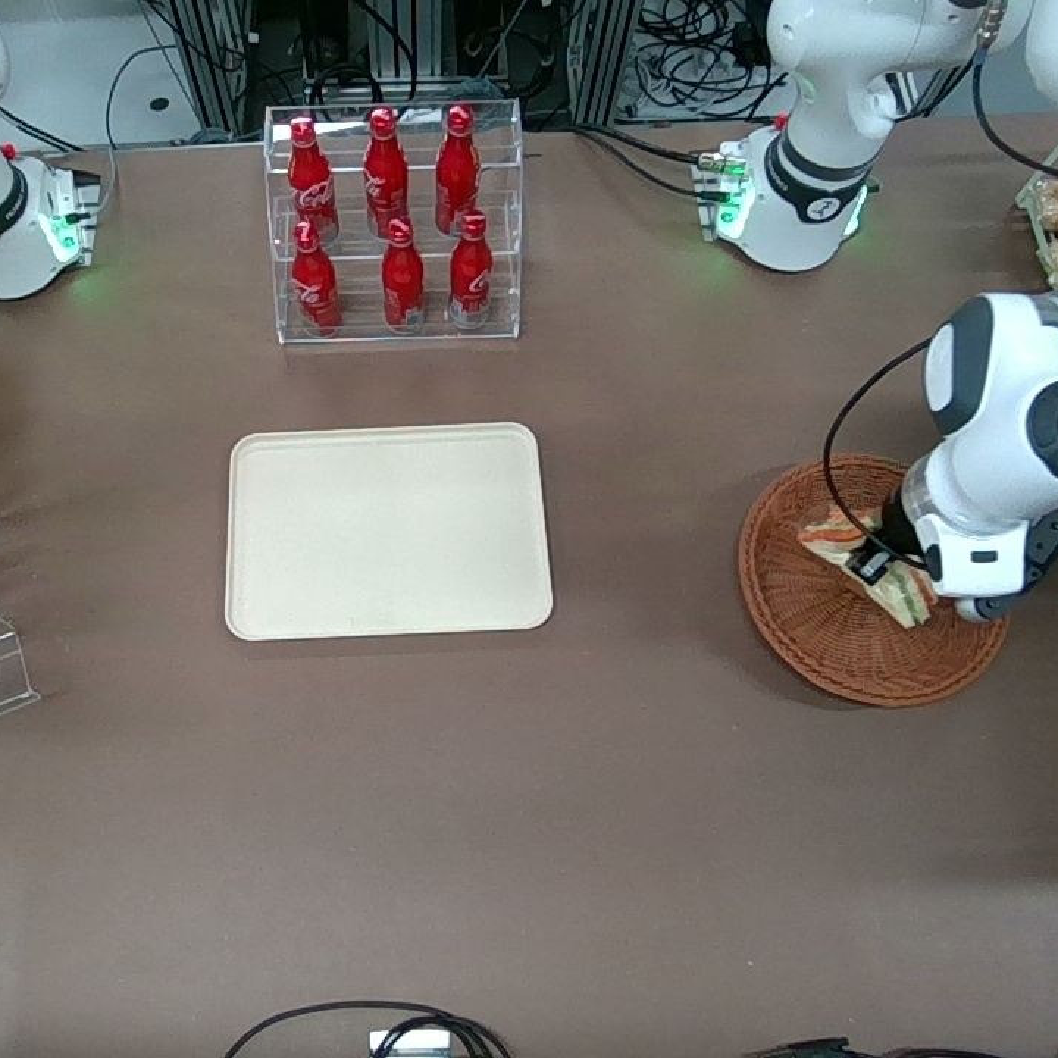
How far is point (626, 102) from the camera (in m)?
2.173
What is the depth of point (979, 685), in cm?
101.2
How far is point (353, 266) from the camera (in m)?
1.286
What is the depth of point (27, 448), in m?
1.216
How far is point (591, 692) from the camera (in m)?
1.066
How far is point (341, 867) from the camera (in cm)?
100.8
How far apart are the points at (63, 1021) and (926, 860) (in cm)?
88.2
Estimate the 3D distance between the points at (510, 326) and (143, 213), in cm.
54.2
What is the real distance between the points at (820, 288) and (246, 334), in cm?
74.5
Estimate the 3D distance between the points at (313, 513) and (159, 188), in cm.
56.0
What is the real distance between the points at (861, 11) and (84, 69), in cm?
200.1
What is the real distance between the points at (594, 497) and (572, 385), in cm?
15.3
